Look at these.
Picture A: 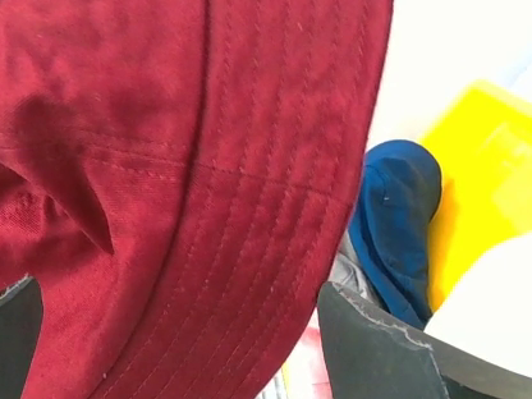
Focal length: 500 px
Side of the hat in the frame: left.
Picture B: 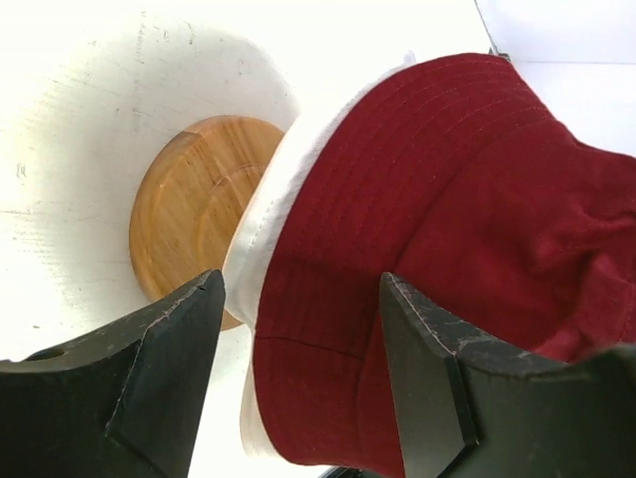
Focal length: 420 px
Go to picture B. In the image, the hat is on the right.
